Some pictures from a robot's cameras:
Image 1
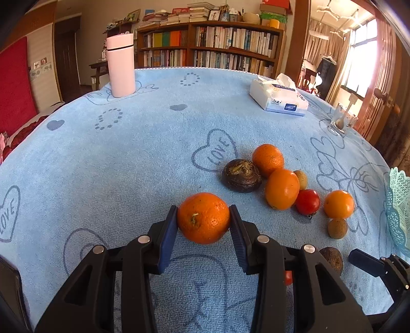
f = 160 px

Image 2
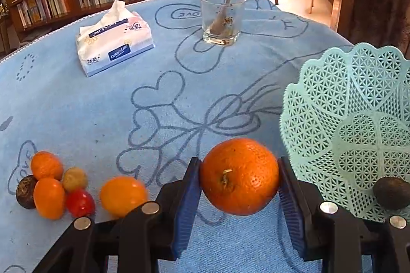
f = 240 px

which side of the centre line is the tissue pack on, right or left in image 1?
right

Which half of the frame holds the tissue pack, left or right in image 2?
left

